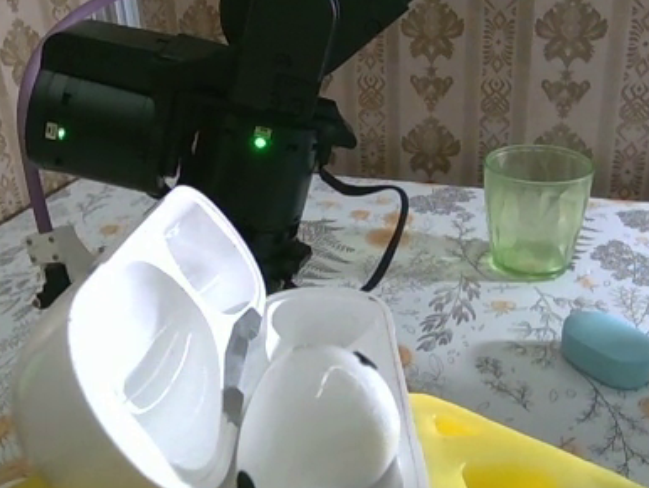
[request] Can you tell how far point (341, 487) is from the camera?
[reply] It's 64 mm away.
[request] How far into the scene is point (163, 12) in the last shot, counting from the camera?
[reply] Roughly 795 mm from the viewpoint.
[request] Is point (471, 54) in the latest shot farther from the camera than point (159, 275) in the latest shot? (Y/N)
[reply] Y
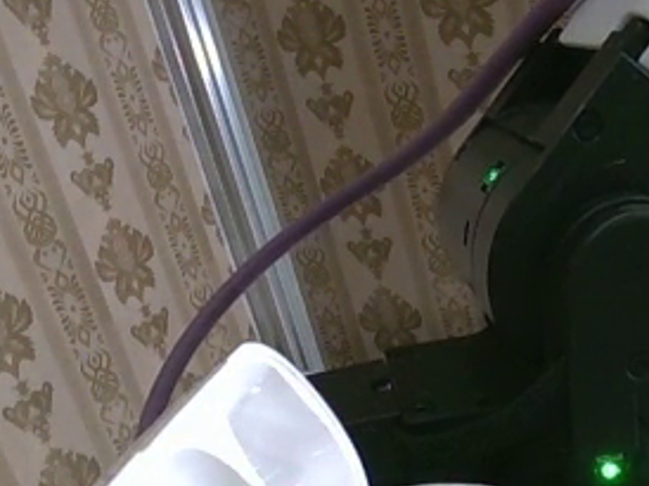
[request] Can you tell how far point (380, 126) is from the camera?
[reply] About 823 mm from the camera.
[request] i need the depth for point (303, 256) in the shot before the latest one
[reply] 317 mm from the camera.
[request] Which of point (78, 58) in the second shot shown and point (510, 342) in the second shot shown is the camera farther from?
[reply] Point (78, 58) in the second shot shown.
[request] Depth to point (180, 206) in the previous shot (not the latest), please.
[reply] It's about 90 mm away.
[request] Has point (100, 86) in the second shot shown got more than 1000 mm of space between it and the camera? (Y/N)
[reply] N
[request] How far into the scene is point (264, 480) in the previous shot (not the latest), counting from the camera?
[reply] The camera is 63 mm from point (264, 480) in the previous shot (not the latest).
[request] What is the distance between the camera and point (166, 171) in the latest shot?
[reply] The depth is 857 mm.
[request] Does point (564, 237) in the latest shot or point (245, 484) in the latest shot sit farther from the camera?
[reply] Point (564, 237) in the latest shot is deeper.
